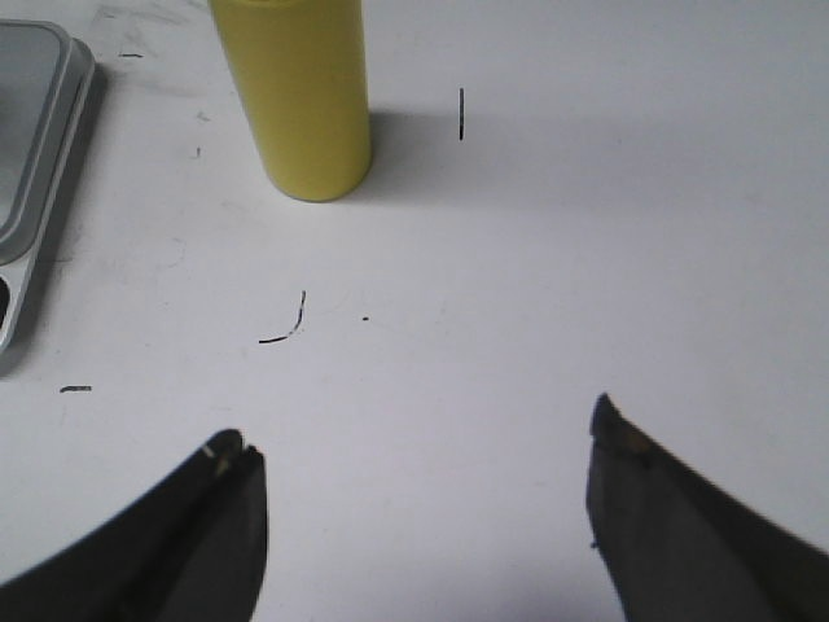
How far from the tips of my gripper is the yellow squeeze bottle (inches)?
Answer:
8.0in
